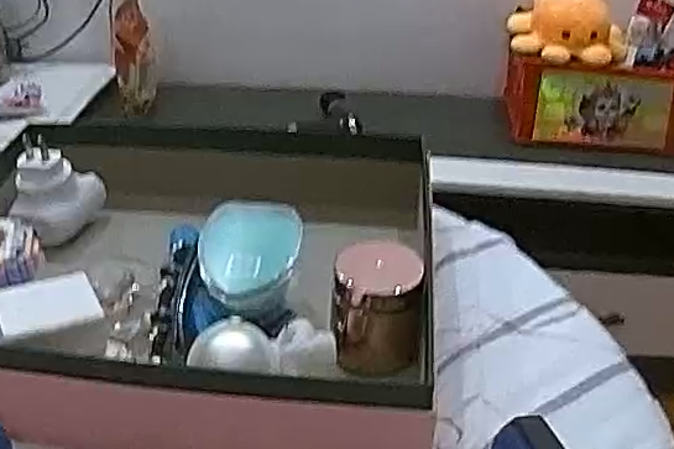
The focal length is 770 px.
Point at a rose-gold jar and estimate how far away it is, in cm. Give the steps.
Position in the image: (381, 278)
Edges: (333, 307), (423, 310)
Size in pixels = sqrt((423 - 333)**2 + (310 - 307)**2) = 90 px
True size ~ 4.3 cm
Depth = focal length * true size / size in pixels = 770 * 4.3 / 90 = 36.8 cm
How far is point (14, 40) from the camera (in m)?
1.570
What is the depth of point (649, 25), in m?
1.270
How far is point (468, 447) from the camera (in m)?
0.330
